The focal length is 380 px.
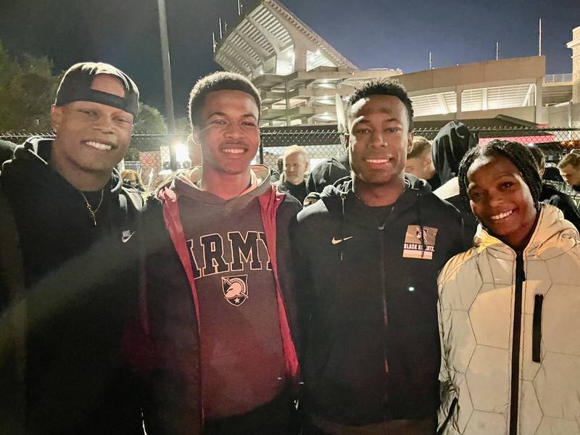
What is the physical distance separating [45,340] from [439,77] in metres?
33.7

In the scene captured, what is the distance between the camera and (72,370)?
1.96 meters

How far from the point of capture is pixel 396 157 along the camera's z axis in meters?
2.14

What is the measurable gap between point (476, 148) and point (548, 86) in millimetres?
45948

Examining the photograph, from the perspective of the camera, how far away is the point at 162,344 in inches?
76.9

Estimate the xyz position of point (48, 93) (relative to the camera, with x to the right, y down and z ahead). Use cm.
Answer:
(-1766, -911, 2797)

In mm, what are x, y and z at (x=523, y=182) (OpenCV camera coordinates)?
(1234, -186, 2016)

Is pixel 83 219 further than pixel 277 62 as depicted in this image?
No

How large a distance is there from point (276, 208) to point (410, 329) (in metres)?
0.97

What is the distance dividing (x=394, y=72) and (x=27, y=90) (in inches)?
1541

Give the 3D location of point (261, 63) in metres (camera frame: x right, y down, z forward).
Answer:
(-4.25, -22.85, 56.62)

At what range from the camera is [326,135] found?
29.9ft

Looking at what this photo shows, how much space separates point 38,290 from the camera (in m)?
1.93

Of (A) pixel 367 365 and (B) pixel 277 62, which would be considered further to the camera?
(B) pixel 277 62

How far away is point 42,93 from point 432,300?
109 ft

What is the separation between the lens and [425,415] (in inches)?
76.9

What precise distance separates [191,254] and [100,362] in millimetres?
769

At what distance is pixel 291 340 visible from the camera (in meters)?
2.04

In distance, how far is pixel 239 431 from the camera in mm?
1938

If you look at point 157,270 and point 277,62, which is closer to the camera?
point 157,270

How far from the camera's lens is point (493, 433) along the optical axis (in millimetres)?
1835
